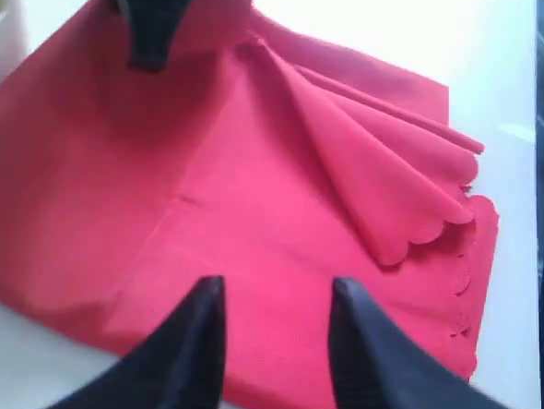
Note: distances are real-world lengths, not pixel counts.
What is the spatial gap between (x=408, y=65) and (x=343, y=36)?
0.079 meters

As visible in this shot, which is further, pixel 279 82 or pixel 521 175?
pixel 521 175

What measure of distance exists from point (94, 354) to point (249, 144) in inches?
7.94

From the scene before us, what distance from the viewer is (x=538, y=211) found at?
0.447 meters

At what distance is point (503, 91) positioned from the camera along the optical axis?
52.4 cm

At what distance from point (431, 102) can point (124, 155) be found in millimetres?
311

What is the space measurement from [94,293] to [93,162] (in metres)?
0.101

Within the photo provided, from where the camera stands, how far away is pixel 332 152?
0.399m

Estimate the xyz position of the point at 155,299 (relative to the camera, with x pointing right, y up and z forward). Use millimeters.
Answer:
(-80, -65, 317)

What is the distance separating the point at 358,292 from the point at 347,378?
1.9cm

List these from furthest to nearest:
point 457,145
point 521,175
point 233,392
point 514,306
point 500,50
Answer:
point 500,50
point 521,175
point 457,145
point 514,306
point 233,392

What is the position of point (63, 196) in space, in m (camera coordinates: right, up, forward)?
(-0.149, 0.006, 0.329)

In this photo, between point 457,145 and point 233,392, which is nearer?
point 233,392

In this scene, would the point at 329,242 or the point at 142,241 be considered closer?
the point at 142,241

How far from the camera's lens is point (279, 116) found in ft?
1.348

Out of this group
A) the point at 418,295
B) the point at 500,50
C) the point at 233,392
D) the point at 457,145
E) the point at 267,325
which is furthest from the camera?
the point at 500,50

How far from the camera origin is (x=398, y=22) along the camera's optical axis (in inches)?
21.07

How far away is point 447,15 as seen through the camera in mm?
567

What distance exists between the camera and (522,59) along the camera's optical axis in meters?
0.563

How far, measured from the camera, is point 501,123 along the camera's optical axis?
0.496m

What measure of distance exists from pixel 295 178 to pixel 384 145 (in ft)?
0.293

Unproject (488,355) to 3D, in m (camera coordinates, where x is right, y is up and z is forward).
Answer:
(0.169, -0.118, 0.360)

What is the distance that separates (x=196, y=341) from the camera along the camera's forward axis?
0.085m
